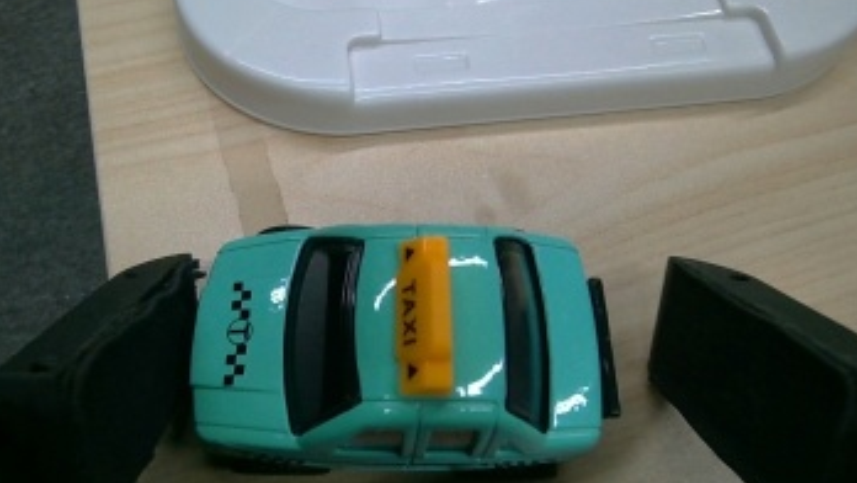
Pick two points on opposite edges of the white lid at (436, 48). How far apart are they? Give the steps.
Real span ≈ 14.5 cm
Opposite edges: (185, 48), (840, 48)
Span in pixels = 840 − 185 = 655 px
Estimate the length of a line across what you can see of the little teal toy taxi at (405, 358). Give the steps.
Real span ≈ 3.6 cm
Opposite edges: (405, 225), (405, 469)
Span in pixels = 469 − 225 = 244 px
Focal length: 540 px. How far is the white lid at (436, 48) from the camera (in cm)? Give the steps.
Depth = focal length × real span / span in pixels = 540 × 14.5 / 655 = 12.0 cm
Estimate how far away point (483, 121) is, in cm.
12.1
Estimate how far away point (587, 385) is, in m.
0.077
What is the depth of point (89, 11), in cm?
13.2
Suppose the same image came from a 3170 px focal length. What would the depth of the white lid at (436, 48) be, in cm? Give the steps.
Depth = focal length × real span / span in pixels = 3170 × 14.5 / 655 = 70.2 cm
